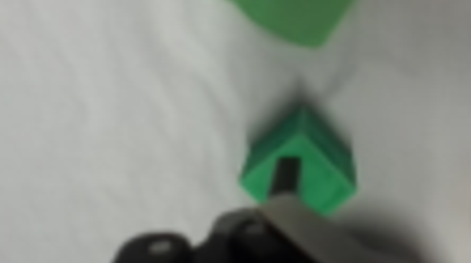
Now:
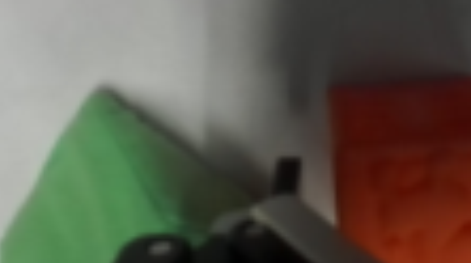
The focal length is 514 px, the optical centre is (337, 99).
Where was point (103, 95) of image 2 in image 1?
out of view
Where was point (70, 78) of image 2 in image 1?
out of view
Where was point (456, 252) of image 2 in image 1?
out of view
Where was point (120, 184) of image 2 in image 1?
out of view
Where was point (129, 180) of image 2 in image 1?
out of view
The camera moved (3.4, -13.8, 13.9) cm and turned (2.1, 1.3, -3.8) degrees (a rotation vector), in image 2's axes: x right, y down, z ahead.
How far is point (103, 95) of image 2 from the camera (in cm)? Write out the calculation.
Match in image 1: out of view, so can't triangulate
Depth ~ 18.4 cm
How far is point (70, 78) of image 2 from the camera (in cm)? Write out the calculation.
Match in image 1: out of view, so can't triangulate
Depth ~ 18.5 cm
